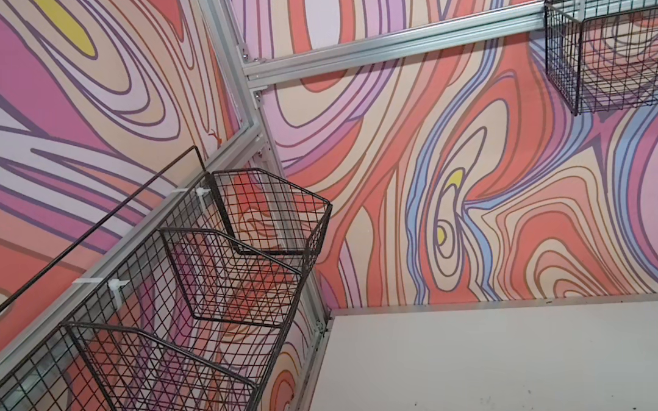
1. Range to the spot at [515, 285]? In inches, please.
28.9 inches
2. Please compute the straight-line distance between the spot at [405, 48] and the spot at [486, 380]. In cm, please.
47.9 centimeters
